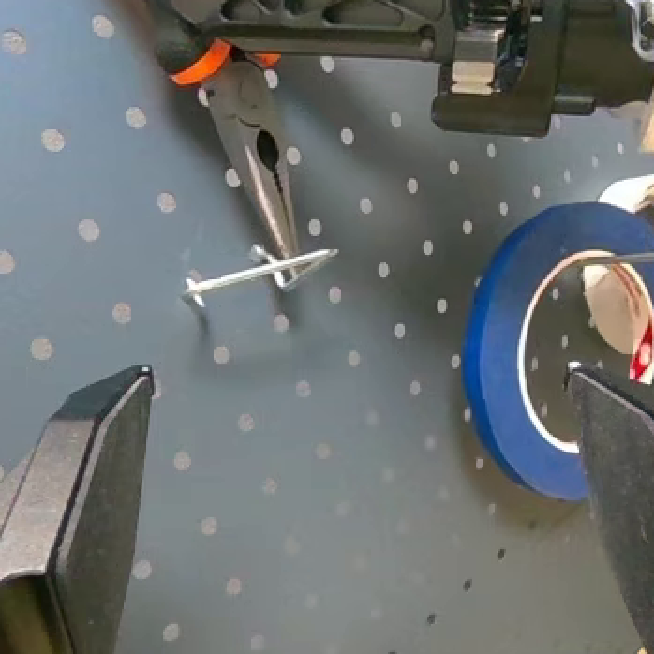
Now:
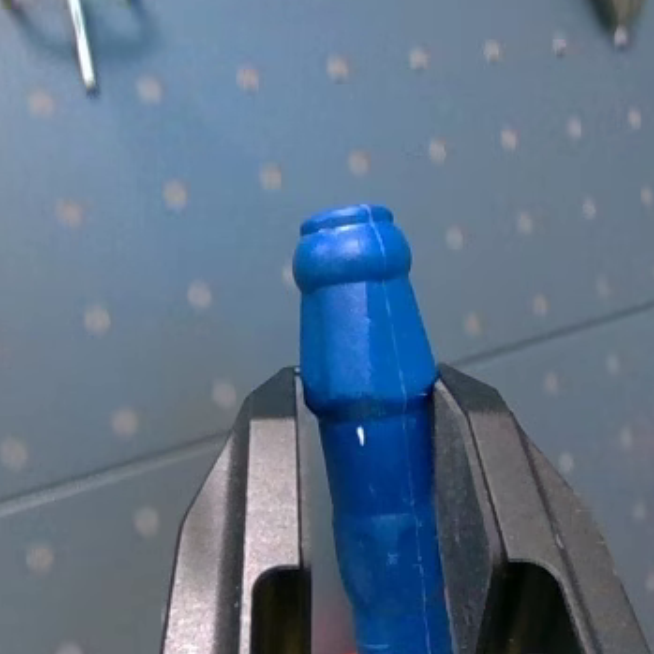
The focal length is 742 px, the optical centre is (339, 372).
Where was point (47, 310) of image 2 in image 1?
out of view
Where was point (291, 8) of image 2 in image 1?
out of view
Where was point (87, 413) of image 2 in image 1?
out of view
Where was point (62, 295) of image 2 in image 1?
out of view
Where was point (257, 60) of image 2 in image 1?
out of view
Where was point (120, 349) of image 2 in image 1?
out of view
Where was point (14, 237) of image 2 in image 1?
out of view
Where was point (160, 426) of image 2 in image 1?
out of view
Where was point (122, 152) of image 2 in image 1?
out of view
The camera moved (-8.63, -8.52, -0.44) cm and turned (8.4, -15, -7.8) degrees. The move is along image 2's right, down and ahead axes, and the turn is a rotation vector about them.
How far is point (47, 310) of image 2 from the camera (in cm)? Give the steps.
In image 1: out of view, so can't triangulate
Estimated depth ≈ 14.9 cm
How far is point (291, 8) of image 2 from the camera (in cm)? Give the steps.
In image 1: out of view, so can't triangulate
Estimated depth ≈ 17.1 cm
